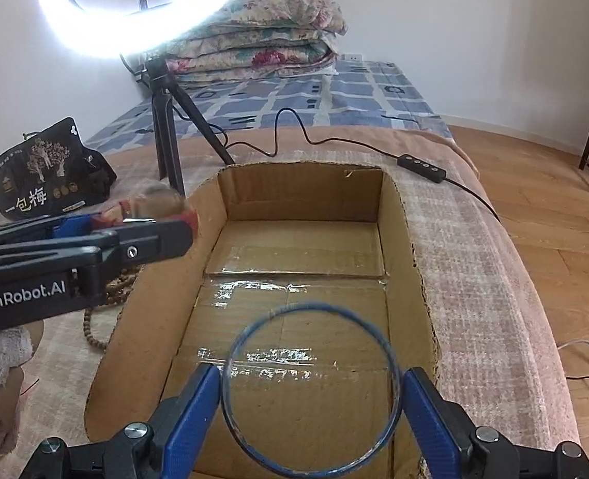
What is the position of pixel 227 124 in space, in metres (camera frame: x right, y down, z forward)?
(-0.147, -0.256, 0.658)

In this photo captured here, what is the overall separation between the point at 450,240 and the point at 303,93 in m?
0.679

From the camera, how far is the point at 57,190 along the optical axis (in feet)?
1.298

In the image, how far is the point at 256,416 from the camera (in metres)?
0.172

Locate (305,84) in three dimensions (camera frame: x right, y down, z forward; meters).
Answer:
(0.029, -0.482, 0.905)

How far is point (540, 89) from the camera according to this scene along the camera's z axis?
118.0 cm

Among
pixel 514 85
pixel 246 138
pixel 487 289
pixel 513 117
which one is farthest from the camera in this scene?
pixel 513 117

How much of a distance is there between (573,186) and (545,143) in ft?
1.585

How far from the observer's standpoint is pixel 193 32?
913 millimetres

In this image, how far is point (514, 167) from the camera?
112.0 cm

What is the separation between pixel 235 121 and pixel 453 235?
0.531m

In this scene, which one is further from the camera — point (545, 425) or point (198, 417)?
point (545, 425)

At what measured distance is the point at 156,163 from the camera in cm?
49.7

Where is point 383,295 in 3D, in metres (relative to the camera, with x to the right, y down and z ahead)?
(0.069, 0.042, 0.237)

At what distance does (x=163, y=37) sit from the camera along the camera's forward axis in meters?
0.277

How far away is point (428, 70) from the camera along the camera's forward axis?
51.94 inches

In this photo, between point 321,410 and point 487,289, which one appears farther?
point 487,289

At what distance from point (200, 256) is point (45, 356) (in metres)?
0.187

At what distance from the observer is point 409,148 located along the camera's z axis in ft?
1.506

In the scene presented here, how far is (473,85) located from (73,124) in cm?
166.4

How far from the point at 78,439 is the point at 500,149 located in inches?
66.63

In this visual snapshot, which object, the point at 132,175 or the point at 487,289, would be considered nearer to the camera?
the point at 487,289

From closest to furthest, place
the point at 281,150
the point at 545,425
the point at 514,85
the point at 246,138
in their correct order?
the point at 545,425 → the point at 281,150 → the point at 246,138 → the point at 514,85
